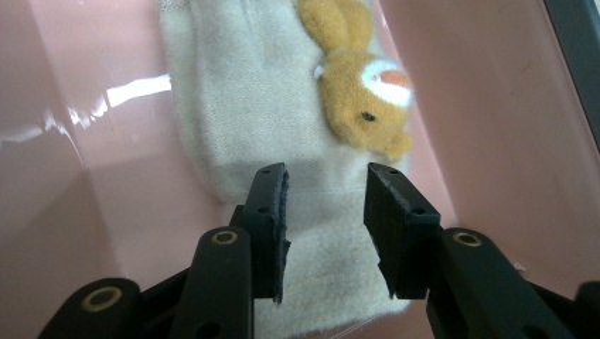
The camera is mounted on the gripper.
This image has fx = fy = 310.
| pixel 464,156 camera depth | 6.5 inches |
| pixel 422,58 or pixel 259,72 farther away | pixel 422,58 |
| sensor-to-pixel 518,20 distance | 4.9 inches |
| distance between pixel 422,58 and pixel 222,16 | 4.7 inches |
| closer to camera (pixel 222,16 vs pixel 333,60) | pixel 222,16 |
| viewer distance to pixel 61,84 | 5.2 inches |
